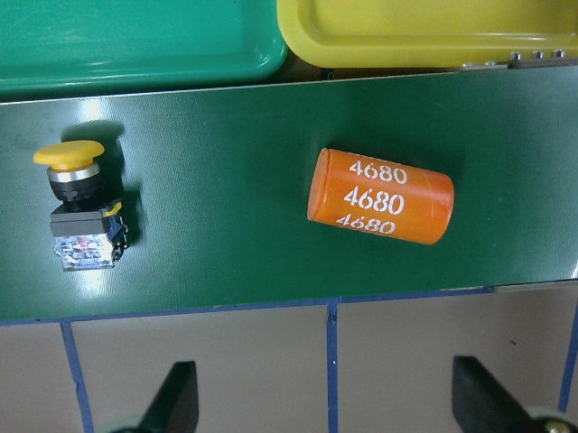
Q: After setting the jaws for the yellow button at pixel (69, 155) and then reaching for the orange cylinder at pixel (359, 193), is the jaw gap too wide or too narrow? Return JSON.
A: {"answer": "too narrow"}
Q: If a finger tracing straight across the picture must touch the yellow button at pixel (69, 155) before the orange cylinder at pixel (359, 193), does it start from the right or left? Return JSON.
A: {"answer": "left"}
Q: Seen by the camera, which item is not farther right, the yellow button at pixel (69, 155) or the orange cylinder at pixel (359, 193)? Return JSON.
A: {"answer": "the yellow button"}
